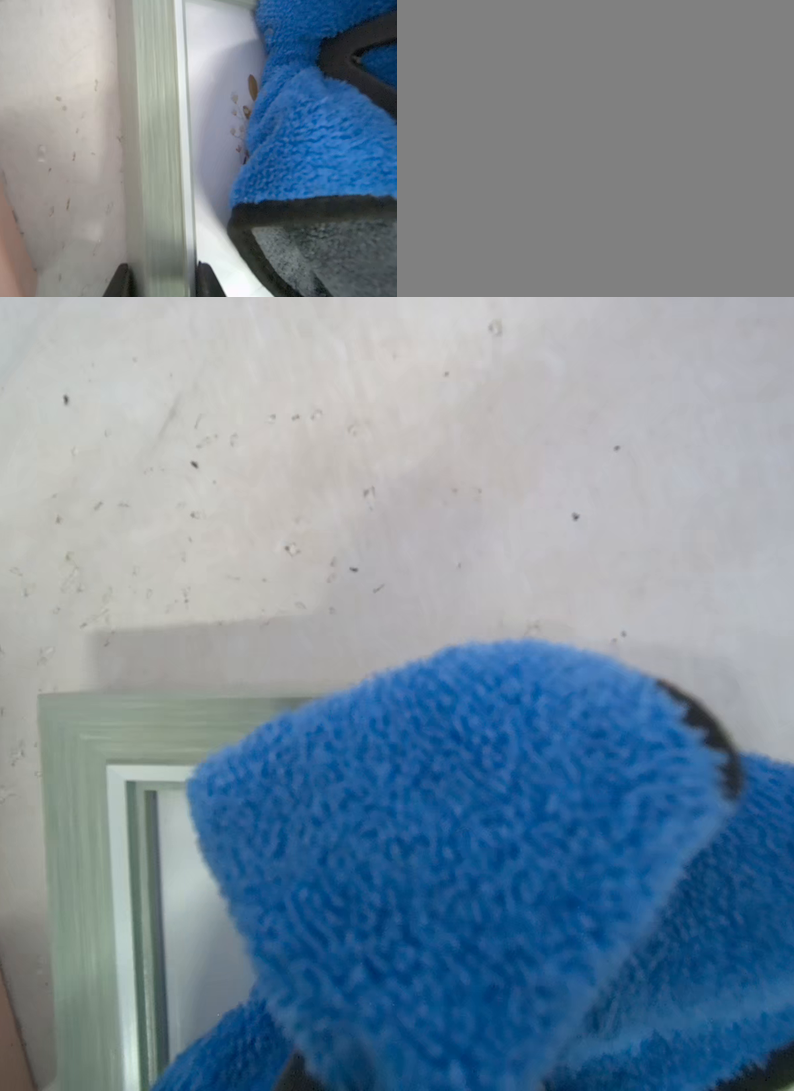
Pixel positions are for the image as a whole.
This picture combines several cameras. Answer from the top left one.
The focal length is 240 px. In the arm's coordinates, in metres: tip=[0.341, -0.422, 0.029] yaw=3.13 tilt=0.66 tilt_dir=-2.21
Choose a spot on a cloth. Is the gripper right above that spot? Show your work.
Cloth: pixel (344, 137)
Where the gripper would land: (168, 276)
Offset right in the image ≈ 0.041 m
Offset up in the image ≈ 0.051 m
Image right, in the arm's axes = (cos(yaw), sin(yaw)) = (cos(3.13), sin(3.13)) = (-1.000, 0.012)
Image up, in the arm's axes = (-sin(yaw), cos(yaw)) = (-0.012, -1.000)
Move = offset right × image right + offset up × image up = 0.041 × (-1.000, 0.012) + 0.051 × (-0.012, -1.000) = (-0.042, -0.051) m
Goal = tip + move = (0.341, -0.422) + (-0.042, -0.051) = (0.299, -0.473) m
Length of the move = √((-0.042)² + (-0.051)²) = 0.066 m
Lined up (within 0.02 m)? 0.066 ≥ 0.02, so no
